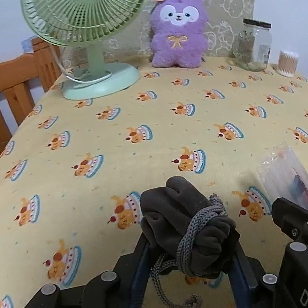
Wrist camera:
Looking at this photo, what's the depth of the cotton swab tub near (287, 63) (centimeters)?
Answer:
43.3 cm.
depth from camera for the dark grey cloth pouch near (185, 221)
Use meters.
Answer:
0.096 m.
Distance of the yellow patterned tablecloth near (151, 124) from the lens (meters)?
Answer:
0.283 m.
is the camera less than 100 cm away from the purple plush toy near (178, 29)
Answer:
Yes.
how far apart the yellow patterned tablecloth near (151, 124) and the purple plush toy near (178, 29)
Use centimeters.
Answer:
28.6 cm.
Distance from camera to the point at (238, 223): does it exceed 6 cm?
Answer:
Yes.
